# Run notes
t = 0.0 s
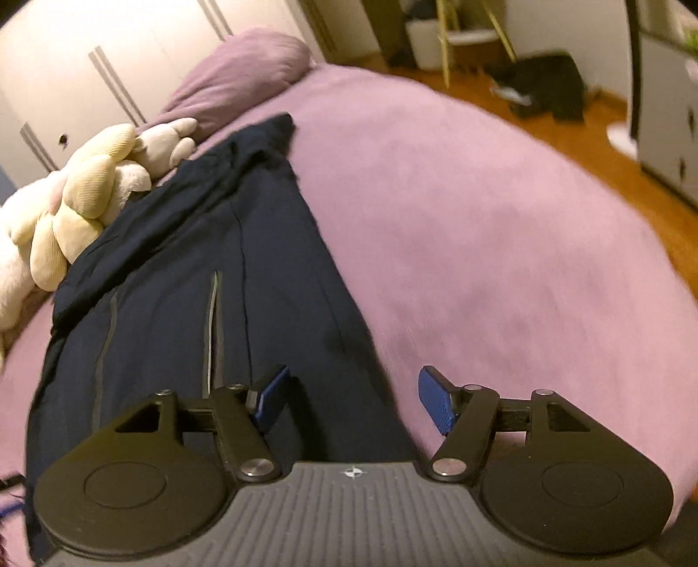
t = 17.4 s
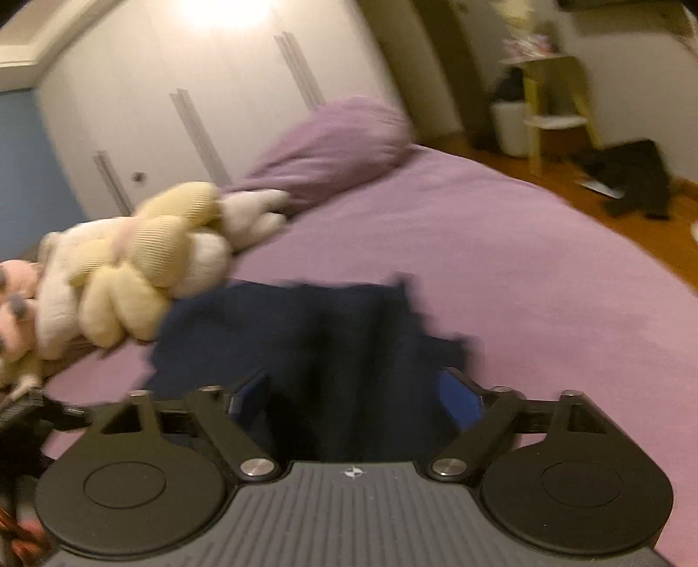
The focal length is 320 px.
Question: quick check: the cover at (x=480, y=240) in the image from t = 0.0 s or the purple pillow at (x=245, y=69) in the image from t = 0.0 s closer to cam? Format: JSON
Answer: {"result": "cover"}

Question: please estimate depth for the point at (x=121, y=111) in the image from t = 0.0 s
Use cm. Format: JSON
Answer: {"result_cm": 148}

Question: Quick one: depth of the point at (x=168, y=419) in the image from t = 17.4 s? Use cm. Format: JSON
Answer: {"result_cm": 8}

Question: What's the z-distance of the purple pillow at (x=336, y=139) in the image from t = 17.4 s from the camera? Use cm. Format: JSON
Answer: {"result_cm": 74}

